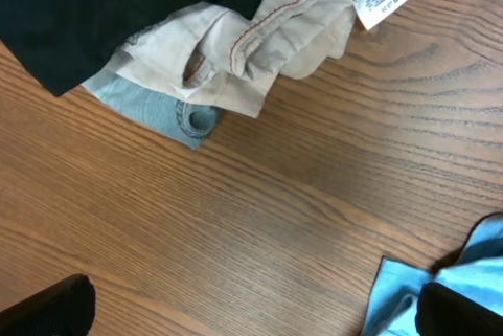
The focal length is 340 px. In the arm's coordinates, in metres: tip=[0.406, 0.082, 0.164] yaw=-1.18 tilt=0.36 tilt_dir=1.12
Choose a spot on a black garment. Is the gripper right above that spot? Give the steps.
Black garment: at (63, 25)
Where the gripper would land: (312, 178)
Error right in the picture ≈ -0.124 m
Error up in the picture ≈ 0.092 m
Picture right, in the arm's axes = (cos(yaw), sin(yaw)) = (cos(-1.18), sin(-1.18)) = (0.381, -0.925)
Picture up, in the arm's axes = (-sin(yaw), cos(yaw)) = (0.925, 0.381)
Move = error right × picture right + error up × picture up = -0.124 × (0.381, -0.925) + 0.092 × (0.925, 0.381) = (0.038, 0.150) m
New position = tip + move = (0.406, 0.082) + (0.038, 0.150) = (0.444, 0.232) m
Distance to move = √(0.038² + 0.150²) = 0.155 m
Lined up (within 0.02 m)? 0.155 ≥ 0.02, so no
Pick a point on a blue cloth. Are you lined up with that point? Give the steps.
Blue cloth: at (181, 120)
Where the gripper would land: (312, 178)
Error right in the picture ≈ -0.082 m
Error up in the picture ≈ 0.042 m
Picture right, in the arm's axes = (cos(yaw), sin(yaw)) = (cos(-1.18), sin(-1.18)) = (0.381, -0.925)
Picture up, in the arm's axes = (-sin(yaw), cos(yaw)) = (0.925, 0.381)
Move = error right × picture right + error up × picture up = -0.082 × (0.381, -0.925) + 0.042 × (0.925, 0.381) = (0.008, 0.092) m
New position = tip + move = (0.406, 0.082) + (0.008, 0.092) = (0.414, 0.174) m
Distance to move = √(0.008² + 0.092²) = 0.092 m
Lined up (within 0.02 m)? 0.092 ≥ 0.02, so no
